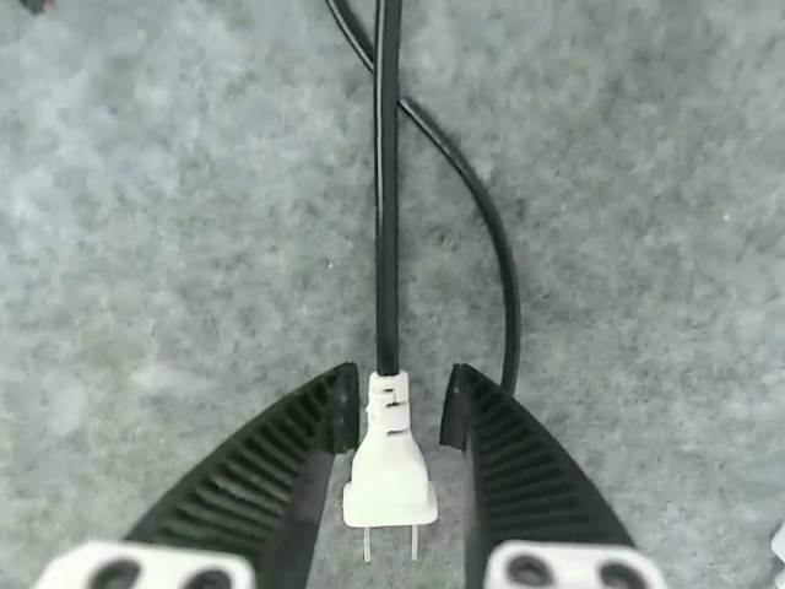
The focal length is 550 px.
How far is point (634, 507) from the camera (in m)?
0.16
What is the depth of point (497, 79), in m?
0.12
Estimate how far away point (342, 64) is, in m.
0.12
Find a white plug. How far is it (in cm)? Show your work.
Position in the image: (388, 493)
Opposite edges: (352, 466), (426, 466)
Apparent size = 426 - 352 = 74 px
Real size ≈ 1.8 cm
Distance = focal length × real size / apparent size = 550 × 1.8 / 74 = 13.4 cm
